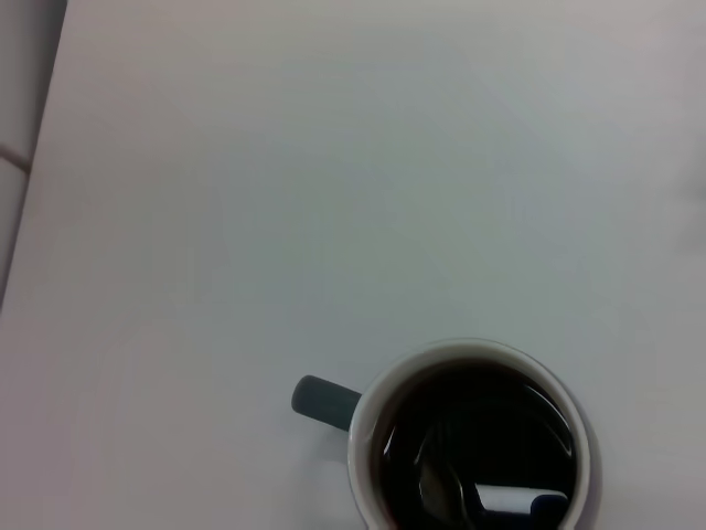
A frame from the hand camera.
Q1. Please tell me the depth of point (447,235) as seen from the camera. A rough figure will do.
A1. 34 centimetres, roughly.

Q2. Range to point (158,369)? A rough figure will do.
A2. I'd say 36 centimetres.

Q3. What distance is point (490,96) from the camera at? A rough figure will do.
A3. Looks like 36 centimetres.

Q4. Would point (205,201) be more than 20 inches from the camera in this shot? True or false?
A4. False.

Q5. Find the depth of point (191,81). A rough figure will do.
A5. Its depth is about 42 centimetres.

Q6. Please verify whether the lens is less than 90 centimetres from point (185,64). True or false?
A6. True.

